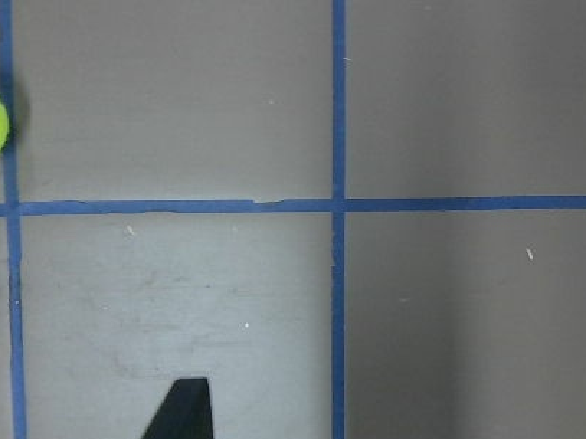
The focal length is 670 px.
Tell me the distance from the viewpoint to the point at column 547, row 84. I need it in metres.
0.50
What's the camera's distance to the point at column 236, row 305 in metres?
0.52
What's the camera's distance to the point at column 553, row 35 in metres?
0.50
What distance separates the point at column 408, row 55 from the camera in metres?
0.50
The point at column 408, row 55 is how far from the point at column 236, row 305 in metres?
0.23
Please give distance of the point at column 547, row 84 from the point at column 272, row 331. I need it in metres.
0.28
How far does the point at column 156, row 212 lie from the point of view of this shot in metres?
0.51
